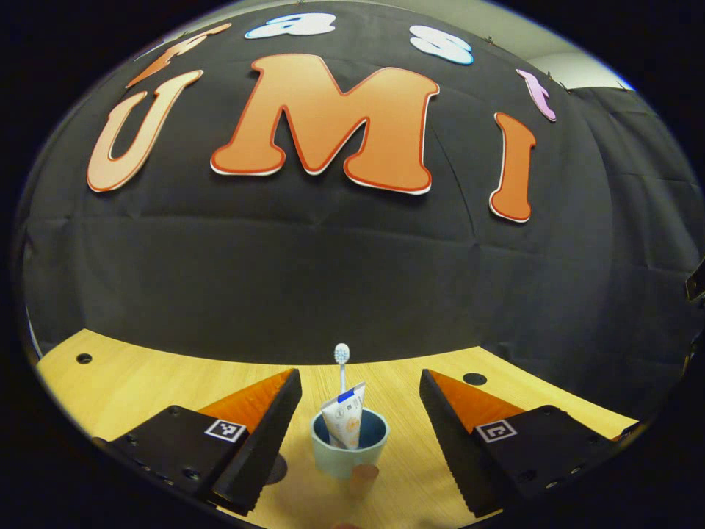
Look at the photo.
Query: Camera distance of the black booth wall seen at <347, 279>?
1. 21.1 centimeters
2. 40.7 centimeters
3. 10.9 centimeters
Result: 2
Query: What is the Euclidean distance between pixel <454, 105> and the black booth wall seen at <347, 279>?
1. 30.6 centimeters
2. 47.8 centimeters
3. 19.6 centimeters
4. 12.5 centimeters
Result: 2
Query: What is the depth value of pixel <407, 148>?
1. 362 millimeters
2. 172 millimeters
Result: 1
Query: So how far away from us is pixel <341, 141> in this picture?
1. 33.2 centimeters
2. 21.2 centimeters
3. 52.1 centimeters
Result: 1
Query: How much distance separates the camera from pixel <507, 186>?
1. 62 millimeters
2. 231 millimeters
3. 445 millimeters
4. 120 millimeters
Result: 3
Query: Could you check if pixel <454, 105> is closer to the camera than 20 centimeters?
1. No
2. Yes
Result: 1
